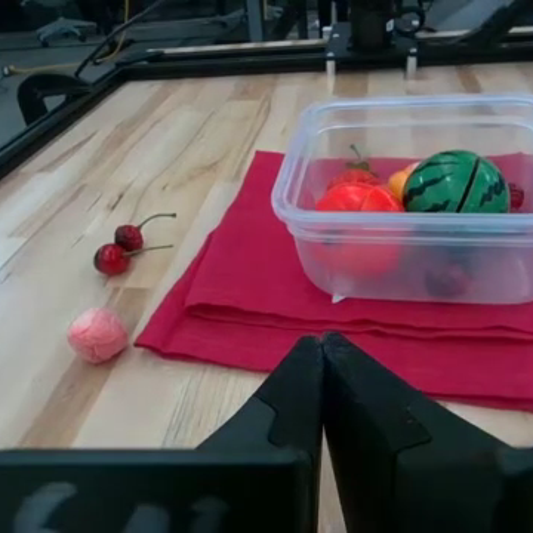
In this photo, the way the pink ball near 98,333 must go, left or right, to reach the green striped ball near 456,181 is right.
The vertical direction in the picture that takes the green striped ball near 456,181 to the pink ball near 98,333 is down.
